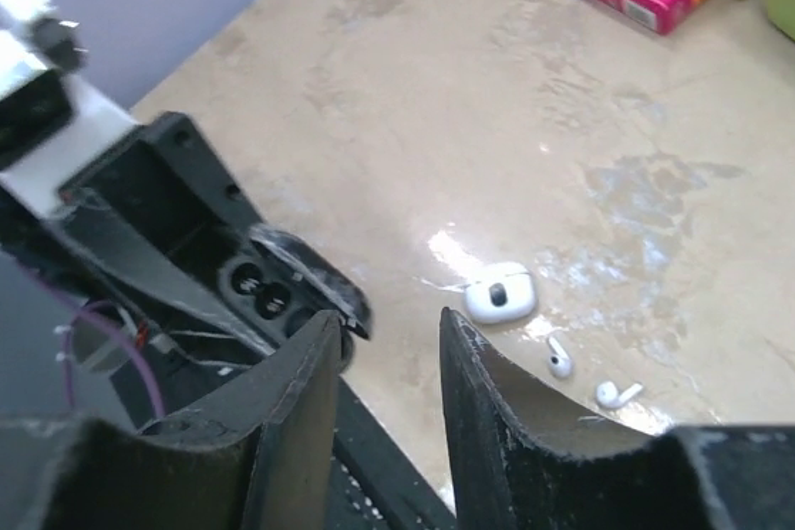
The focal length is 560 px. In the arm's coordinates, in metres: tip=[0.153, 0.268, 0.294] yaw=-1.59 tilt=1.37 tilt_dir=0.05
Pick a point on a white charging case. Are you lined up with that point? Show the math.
White charging case: pixel (499, 294)
Going straight down, the gripper lands at: (516, 458)
Gap right in the picture: about 0.002 m
Gap up in the picture: about 0.114 m
Picture right, in the arm's axes = (cos(yaw), sin(yaw)) = (cos(-1.59), sin(-1.59)) = (-0.019, -1.000)
Picture up, in the arm's axes = (-sin(yaw), cos(yaw)) = (1.000, -0.019)
Move = gap right * picture right + gap up * picture up = 0.002 * (-0.019, -1.000) + 0.114 * (1.000, -0.019) = (0.114, -0.004) m
Goal = tip + move = (0.153, 0.268) + (0.114, -0.004) = (0.267, 0.264) m
Distance to move = sqrt(0.114^2 + (-0.004)^2) = 0.114 m
Lined up (within 0.02 m)? 0.114 >= 0.02, so no
